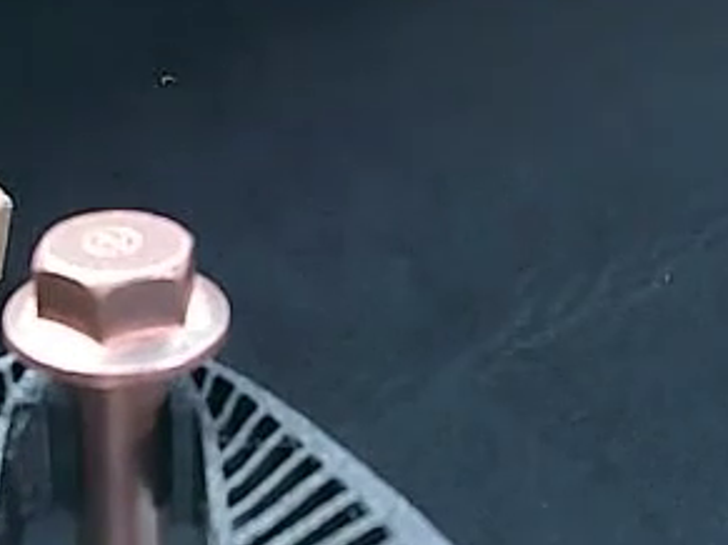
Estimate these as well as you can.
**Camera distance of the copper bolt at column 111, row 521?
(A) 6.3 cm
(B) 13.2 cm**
(B) 13.2 cm

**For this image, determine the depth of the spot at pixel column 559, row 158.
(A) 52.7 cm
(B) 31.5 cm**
(A) 52.7 cm

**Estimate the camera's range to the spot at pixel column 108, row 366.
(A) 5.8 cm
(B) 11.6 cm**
(B) 11.6 cm

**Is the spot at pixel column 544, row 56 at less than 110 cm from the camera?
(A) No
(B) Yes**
(B) Yes

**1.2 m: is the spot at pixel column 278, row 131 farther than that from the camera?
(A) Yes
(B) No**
(B) No

